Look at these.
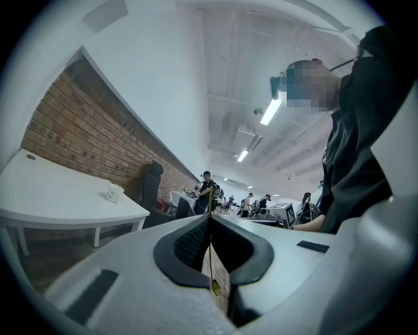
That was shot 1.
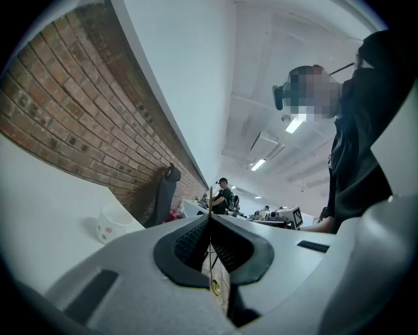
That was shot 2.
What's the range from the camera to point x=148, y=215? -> 1.01 m, roughly.
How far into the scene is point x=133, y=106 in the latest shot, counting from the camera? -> About 0.48 m.
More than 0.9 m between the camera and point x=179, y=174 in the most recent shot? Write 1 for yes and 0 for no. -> 1
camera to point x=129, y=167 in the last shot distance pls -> It's roughly 0.63 m from the lens.
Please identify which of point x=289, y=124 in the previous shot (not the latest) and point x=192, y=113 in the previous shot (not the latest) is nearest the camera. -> It's point x=192, y=113 in the previous shot (not the latest).
